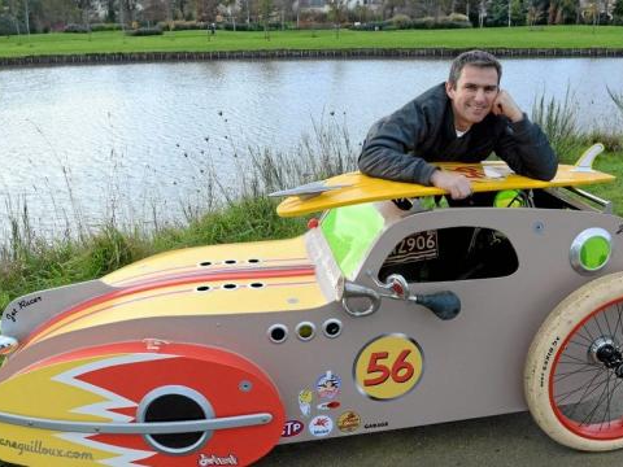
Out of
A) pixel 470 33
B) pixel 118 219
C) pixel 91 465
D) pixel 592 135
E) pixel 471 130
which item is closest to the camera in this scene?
pixel 91 465

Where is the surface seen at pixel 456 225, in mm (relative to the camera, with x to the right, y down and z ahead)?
(651, -38, 2884)

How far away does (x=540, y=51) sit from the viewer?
114ft

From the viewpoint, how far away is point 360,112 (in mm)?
14712

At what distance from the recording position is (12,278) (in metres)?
5.43

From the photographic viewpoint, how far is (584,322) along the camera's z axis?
2.93 meters

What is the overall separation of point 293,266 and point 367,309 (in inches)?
24.0

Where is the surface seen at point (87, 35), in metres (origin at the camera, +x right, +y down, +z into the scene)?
(-19.15, -16.94, 55.28)

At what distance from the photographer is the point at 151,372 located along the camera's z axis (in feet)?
8.81

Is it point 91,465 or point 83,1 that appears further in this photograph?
point 83,1

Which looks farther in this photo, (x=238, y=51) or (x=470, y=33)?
(x=470, y=33)

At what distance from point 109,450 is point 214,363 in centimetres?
62

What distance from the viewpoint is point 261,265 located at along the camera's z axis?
3.32m

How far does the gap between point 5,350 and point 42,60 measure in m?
36.5

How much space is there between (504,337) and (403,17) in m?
61.6

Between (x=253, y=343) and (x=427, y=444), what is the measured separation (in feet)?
3.57

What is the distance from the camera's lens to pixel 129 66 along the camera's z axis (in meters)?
32.4

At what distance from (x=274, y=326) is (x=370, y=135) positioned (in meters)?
1.11

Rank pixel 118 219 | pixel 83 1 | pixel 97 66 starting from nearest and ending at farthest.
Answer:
pixel 118 219, pixel 97 66, pixel 83 1

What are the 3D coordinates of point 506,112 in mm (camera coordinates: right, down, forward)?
(968, -601, 3170)

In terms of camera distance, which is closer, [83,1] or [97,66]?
[97,66]

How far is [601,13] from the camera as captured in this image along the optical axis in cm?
6242

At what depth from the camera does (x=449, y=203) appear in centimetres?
348
